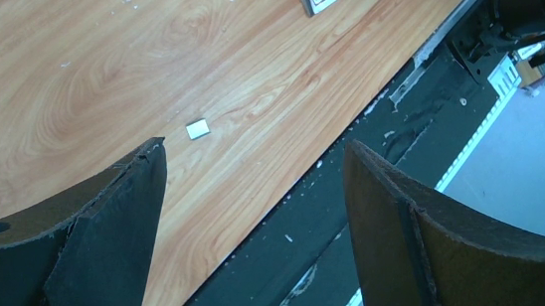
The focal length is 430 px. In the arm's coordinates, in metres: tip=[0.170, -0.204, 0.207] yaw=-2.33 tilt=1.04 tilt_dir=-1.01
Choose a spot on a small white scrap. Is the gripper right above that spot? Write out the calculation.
Small white scrap: at (197, 129)
Where the gripper would land: (151, 140)
Offset right in the image ≈ 0.036 m
Offset up in the image ≈ 0.010 m
Image right, in the arm's axes = (cos(yaw), sin(yaw)) = (cos(-2.33), sin(-2.33)) = (-0.688, -0.725)
Image up, in the arm's axes = (-sin(yaw), cos(yaw)) = (0.725, -0.688)
Move = offset right × image right + offset up × image up = 0.036 × (-0.688, -0.725) + 0.010 × (0.725, -0.688) = (-0.018, -0.033) m
Target = tip + move = (0.170, -0.204) + (-0.018, -0.033) = (0.152, -0.237) m
Distance to move = √((-0.018)² + (-0.033)²) = 0.038 m
Lined up (within 0.02 m)? 0.038 ≥ 0.02, so no
